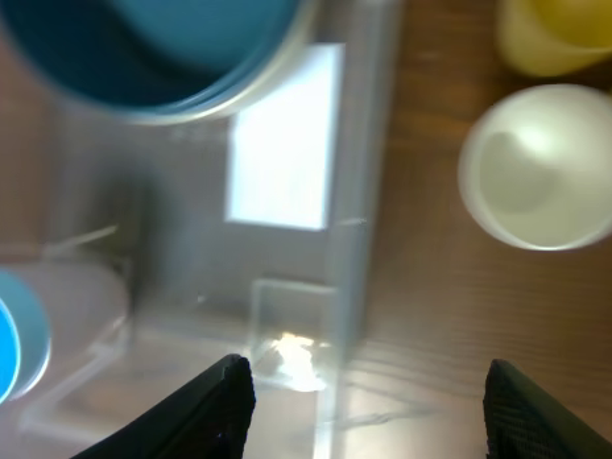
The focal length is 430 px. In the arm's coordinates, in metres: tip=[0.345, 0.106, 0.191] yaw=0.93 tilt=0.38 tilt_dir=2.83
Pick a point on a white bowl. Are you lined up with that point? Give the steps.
White bowl: pixel (553, 173)
Going straight down, the gripper lands at: (401, 266)
Error right in the image ~ 0.096 m
Error up in the image ~ 0.062 m
Image right, in the arm's axes = (cos(yaw), sin(yaw)) = (cos(0.93), sin(0.93)) = (0.598, 0.802)
Image up, in the arm's axes = (-sin(yaw), cos(yaw)) = (-0.802, 0.598)
Move = error right * image right + error up * image up = 0.096 * (0.598, 0.802) + 0.062 * (-0.802, 0.598) = (0.008, 0.114) m
Goal = tip + move = (0.345, 0.106) + (0.008, 0.114) = (0.353, 0.220) m
Length of the move = sqrt(0.008**2 + 0.114**2) = 0.114 m
Lined up (within 0.02 m)? 0.114 >= 0.02, so no
